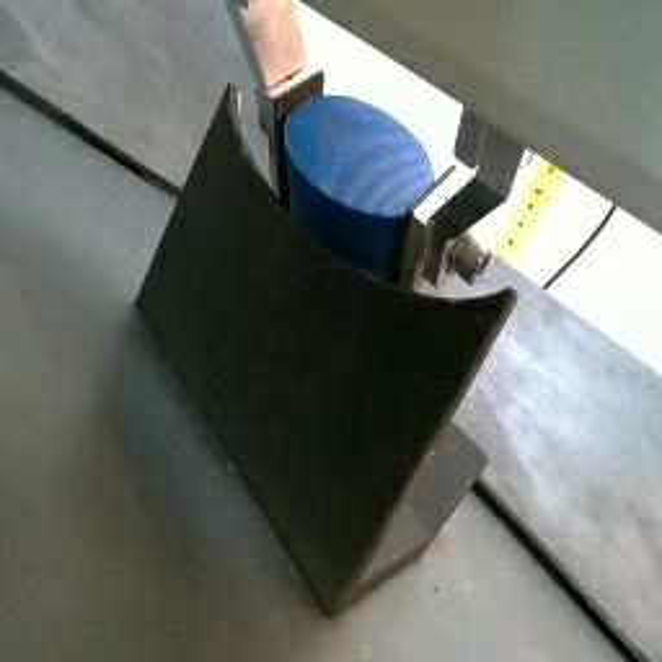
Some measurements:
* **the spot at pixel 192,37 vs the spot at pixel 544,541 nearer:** the spot at pixel 544,541
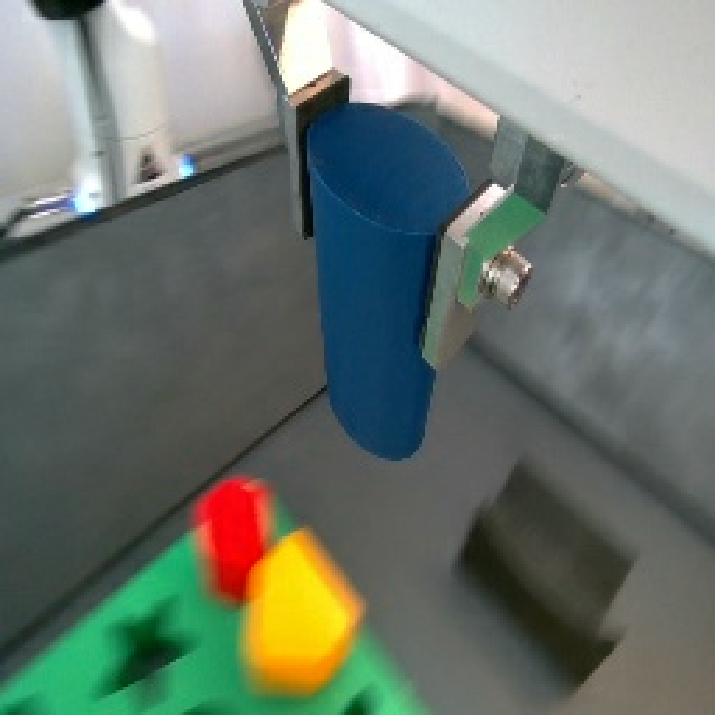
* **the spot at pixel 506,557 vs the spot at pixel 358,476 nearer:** the spot at pixel 506,557
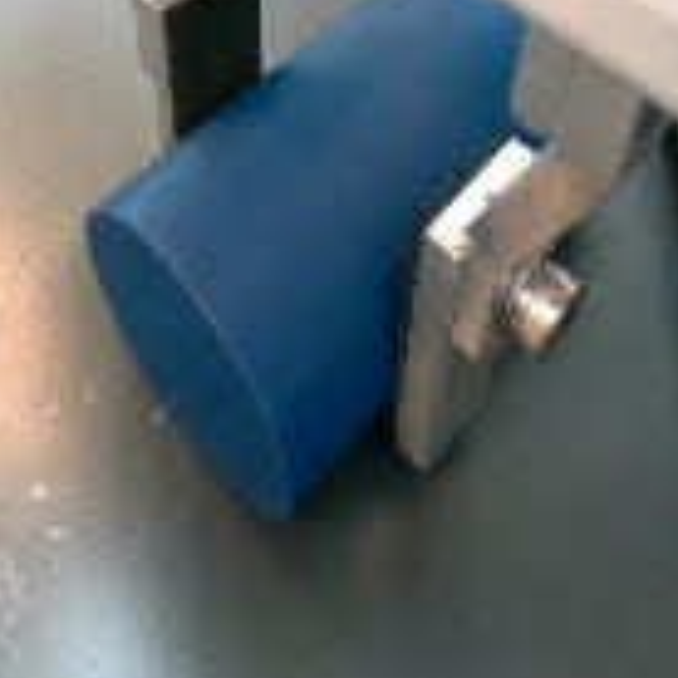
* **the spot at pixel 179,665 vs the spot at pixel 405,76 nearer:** the spot at pixel 179,665
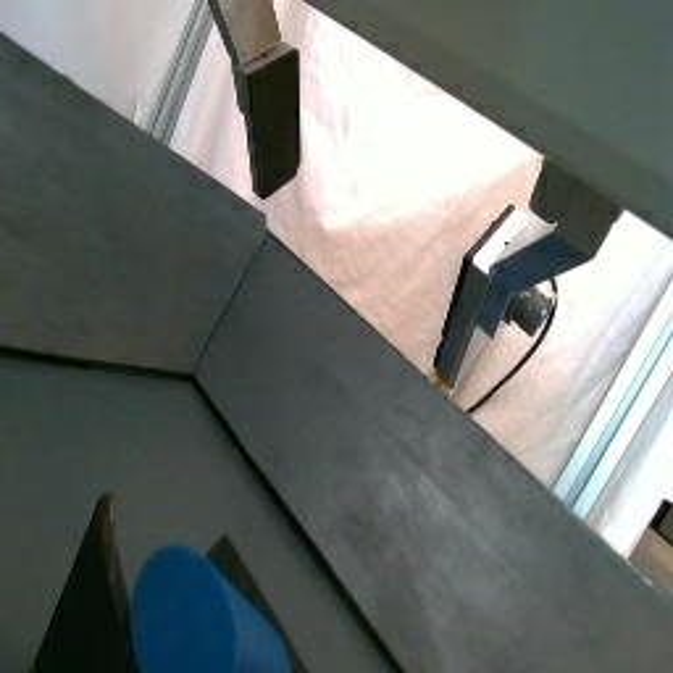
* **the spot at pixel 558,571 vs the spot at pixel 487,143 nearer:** the spot at pixel 558,571
